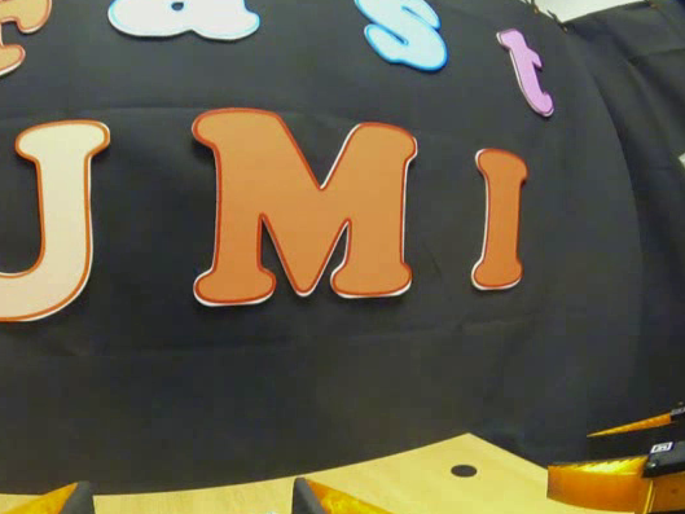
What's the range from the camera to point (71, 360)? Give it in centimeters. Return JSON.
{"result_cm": 48.1}

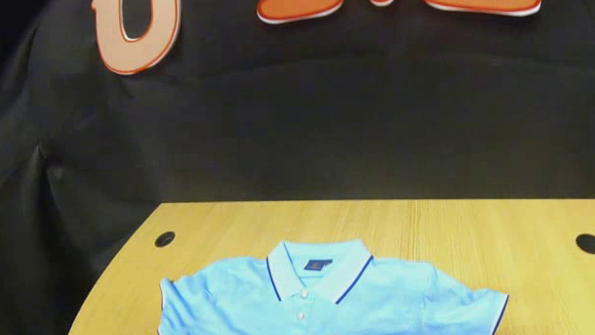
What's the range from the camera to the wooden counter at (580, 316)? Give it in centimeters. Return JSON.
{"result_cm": 21.1}

